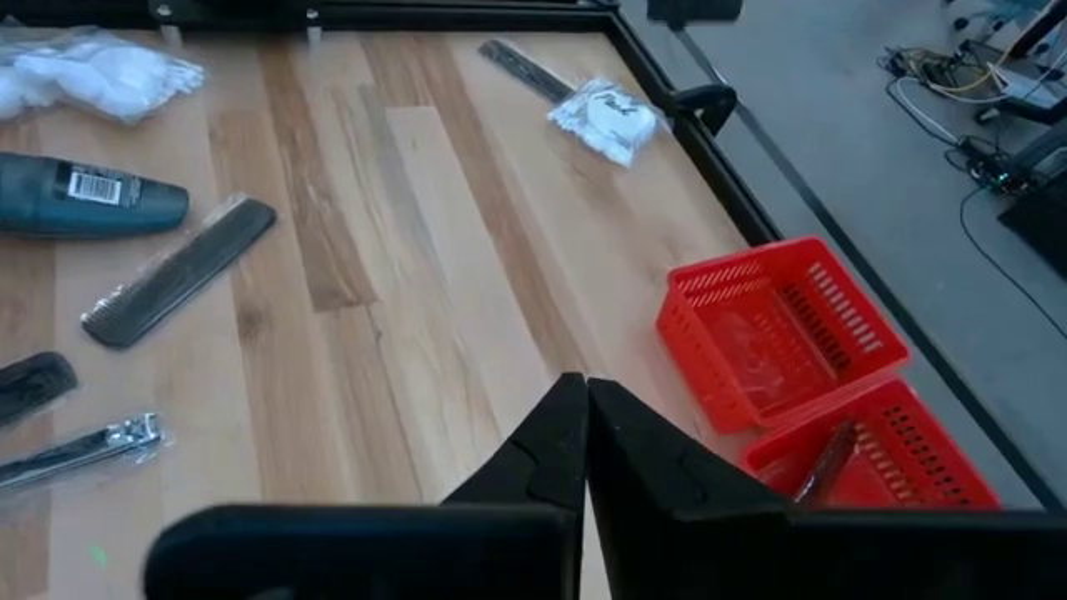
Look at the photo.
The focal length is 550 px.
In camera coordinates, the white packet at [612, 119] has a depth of 50.3cm.
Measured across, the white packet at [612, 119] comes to 8.5cm.
